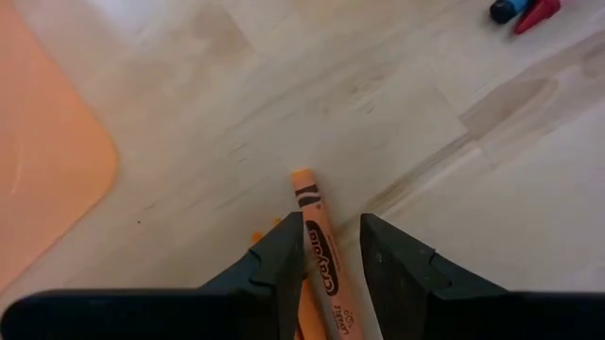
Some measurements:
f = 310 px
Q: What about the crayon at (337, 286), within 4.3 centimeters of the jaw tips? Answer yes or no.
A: yes
